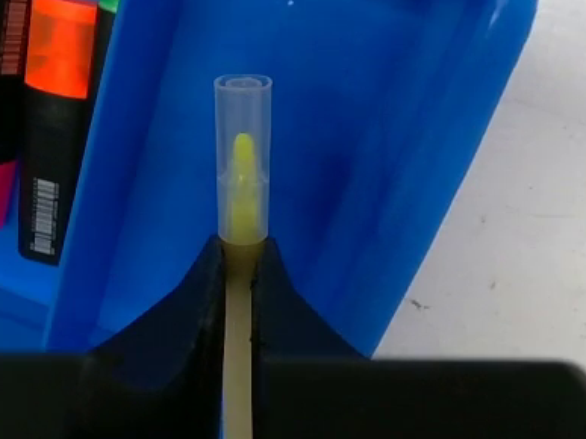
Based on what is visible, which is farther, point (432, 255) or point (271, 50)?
point (432, 255)

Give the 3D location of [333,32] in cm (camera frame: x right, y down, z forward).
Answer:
(1.4, -6.5, 20.3)

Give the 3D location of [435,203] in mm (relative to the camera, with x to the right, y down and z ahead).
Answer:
(34, -4, 145)

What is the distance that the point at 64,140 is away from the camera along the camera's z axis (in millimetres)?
210

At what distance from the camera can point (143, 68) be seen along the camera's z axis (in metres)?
0.191

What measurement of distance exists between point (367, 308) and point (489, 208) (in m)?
0.088

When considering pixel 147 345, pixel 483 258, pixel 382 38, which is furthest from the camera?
pixel 483 258

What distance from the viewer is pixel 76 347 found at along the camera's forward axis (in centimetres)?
24.5

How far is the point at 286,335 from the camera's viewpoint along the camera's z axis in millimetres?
88

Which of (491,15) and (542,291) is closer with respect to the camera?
(491,15)

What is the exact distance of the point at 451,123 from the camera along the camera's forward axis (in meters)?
0.138

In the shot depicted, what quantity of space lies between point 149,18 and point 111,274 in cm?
11.8

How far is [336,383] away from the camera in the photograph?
0.110ft

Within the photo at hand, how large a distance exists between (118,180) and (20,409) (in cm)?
18.7

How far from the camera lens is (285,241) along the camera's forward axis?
238mm

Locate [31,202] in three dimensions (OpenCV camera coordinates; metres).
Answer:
(-0.101, -0.007, 0.224)

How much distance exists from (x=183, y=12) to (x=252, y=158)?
0.100 m

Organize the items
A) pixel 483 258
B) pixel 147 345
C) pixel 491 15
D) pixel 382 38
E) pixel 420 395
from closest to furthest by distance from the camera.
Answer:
1. pixel 420 395
2. pixel 147 345
3. pixel 491 15
4. pixel 382 38
5. pixel 483 258

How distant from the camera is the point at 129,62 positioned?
175mm

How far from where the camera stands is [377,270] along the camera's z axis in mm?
159

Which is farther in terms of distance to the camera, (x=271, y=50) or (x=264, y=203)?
(x=271, y=50)

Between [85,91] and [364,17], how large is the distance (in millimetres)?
101

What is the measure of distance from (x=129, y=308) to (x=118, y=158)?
82mm
